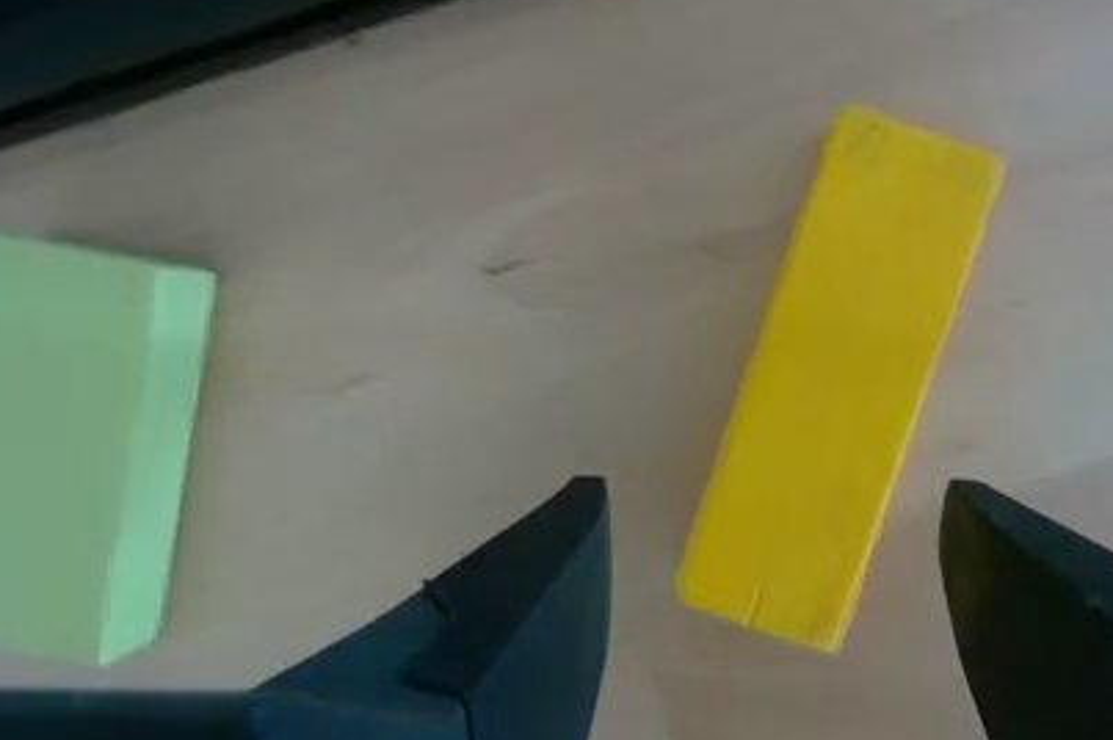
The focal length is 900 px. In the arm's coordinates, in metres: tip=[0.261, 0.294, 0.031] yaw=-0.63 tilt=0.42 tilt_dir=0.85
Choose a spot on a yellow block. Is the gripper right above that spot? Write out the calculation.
Yellow block: pixel (843, 368)
Where the gripper would land: (760, 519)
Offset right in the picture ≈ 0.012 m
Offset up in the picture ≈ 0.021 m
Picture right, in the arm's axes = (cos(yaw), sin(yaw)) = (cos(-0.63), sin(-0.63)) = (0.808, -0.589)
Picture up, in the arm's axes = (-sin(yaw), cos(yaw)) = (0.589, 0.808)
Move = offset right × picture right + offset up × picture up = 0.012 × (0.808, -0.589) + 0.021 × (0.589, 0.808) = (0.022, 0.010) m
New position = tip + move = (0.261, 0.294) + (0.022, 0.010) = (0.283, 0.304) m
Distance to move = √(0.022² + 0.010²) = 0.024 m
Lined up (within 0.02 m)? 0.024 ≥ 0.02, so no
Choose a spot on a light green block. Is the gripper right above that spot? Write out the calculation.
Light green block: pixel (64, 443)
Where the gripper would land: (760, 519)
Offset right in the picture ≈ -0.099 m
Offset up in the picture ≈ 0.011 m
Picture right, in the arm's axes = (cos(yaw), sin(yaw)) = (cos(-0.63), sin(-0.63)) = (0.808, -0.589)
Picture up, in the arm's axes = (-sin(yaw), cos(yaw)) = (0.589, 0.808)
Move = offset right × picture right + offset up × picture up = -0.099 × (0.808, -0.589) + 0.011 × (0.589, 0.808) = (-0.074, 0.067) m
New position = tip + move = (0.261, 0.294) + (-0.074, 0.067) = (0.187, 0.361) m
Distance to move = √((-0.074)² + 0.067²) = 0.100 m
Lined up (within 0.02 m)? 0.100 ≥ 0.02, so no
